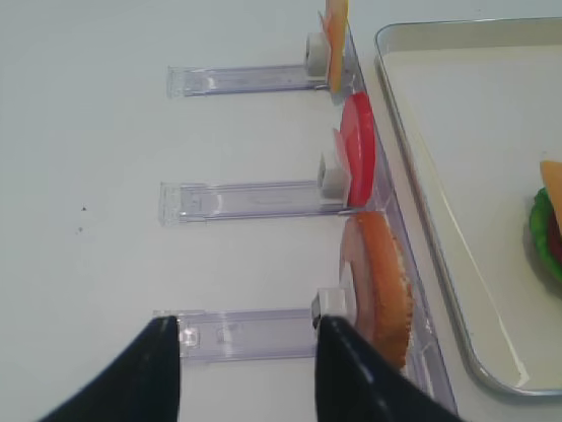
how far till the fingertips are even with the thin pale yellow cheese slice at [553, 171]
Roughly 231mm ahead of the tips.

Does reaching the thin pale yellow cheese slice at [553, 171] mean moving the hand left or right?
Looks like right.

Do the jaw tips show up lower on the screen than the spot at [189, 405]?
No.

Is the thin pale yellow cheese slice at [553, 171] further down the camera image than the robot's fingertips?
No.

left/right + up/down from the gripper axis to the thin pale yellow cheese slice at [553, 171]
It's 215mm to the right and 24mm down.

